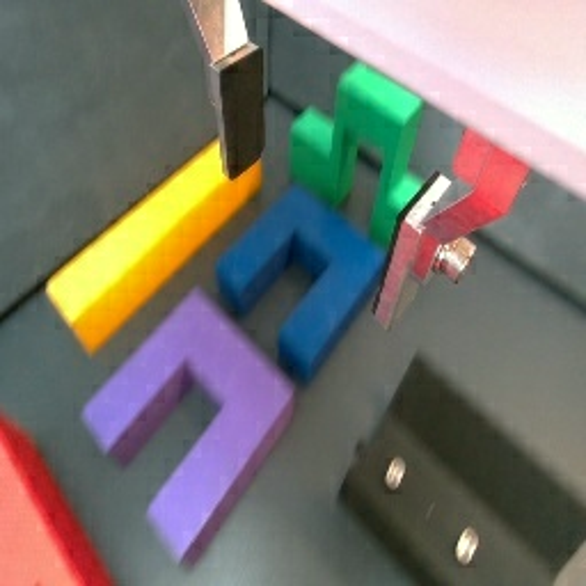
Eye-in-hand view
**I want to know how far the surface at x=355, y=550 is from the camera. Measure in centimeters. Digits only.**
22.4

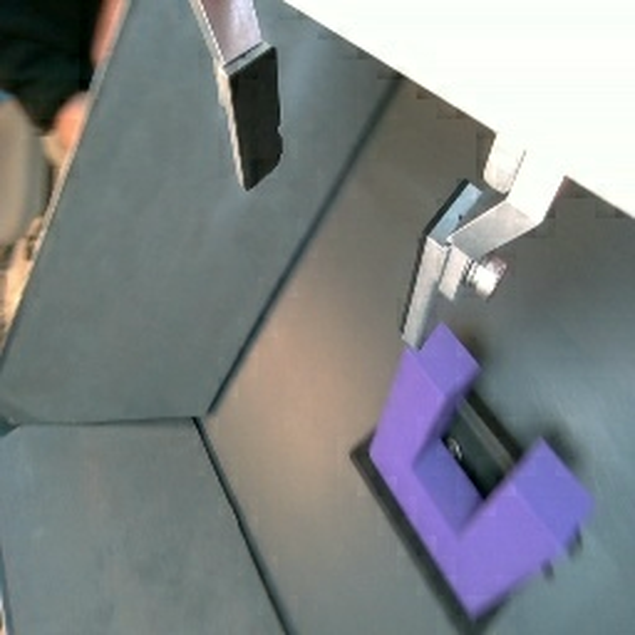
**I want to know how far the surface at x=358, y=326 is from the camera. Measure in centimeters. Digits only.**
33.8

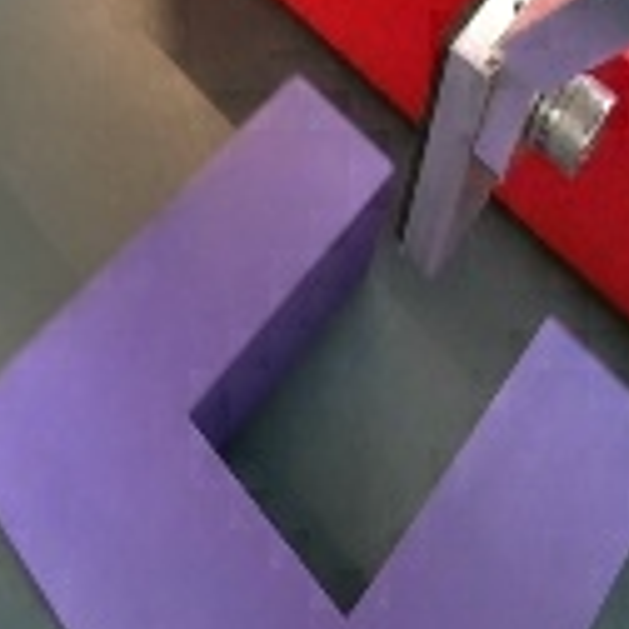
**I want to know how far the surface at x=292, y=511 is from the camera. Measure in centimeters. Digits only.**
17.6

